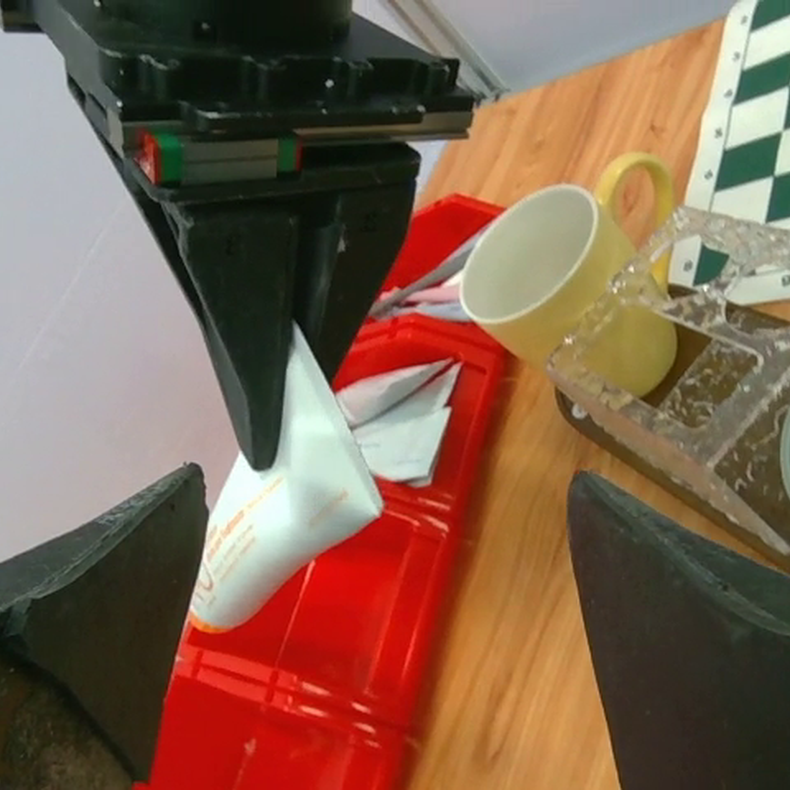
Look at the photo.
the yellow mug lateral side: right
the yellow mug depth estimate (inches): 15.0
